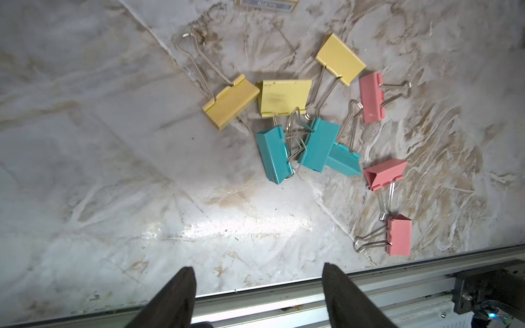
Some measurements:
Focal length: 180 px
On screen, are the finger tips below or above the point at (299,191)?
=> below
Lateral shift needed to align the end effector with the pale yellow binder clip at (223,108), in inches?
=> left by 1.3
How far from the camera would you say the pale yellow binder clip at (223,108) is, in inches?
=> 6.8
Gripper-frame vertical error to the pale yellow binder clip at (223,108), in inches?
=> up by 2.3
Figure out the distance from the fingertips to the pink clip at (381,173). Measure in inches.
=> 8.1
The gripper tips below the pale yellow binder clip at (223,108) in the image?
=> yes
